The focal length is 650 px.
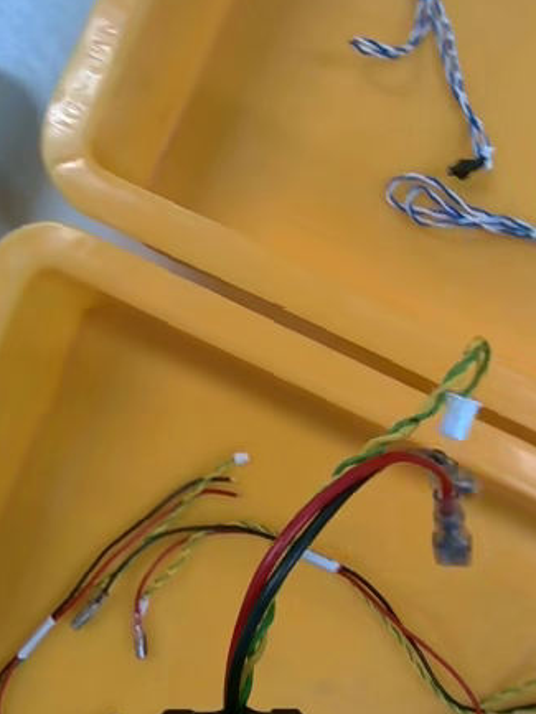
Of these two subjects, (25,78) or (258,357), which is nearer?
(258,357)

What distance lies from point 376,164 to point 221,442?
12.8 cm

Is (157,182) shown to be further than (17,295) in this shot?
Yes

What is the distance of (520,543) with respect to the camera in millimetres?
268

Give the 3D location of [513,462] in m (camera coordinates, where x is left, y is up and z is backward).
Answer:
(-0.077, -0.033, -0.205)

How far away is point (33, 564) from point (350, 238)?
0.19m

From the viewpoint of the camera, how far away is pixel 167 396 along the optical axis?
0.884 feet

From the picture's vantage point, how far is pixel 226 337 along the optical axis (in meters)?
0.21

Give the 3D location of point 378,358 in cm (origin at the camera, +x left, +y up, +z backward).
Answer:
(-3.4, -0.1, -20.8)

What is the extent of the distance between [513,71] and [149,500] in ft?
0.74

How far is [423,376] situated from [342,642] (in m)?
0.13

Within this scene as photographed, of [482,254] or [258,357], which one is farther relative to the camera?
[482,254]

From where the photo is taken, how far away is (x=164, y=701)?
0.27 metres

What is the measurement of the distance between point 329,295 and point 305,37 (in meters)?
0.12

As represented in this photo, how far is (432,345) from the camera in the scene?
0.676 feet

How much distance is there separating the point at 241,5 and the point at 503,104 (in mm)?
111

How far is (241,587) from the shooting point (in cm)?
26.8

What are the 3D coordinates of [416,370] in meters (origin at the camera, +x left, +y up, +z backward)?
(-0.046, -0.004, -0.206)

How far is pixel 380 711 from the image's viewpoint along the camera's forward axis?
0.883 ft

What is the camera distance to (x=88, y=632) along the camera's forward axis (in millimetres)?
269

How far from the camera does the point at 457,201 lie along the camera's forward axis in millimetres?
267
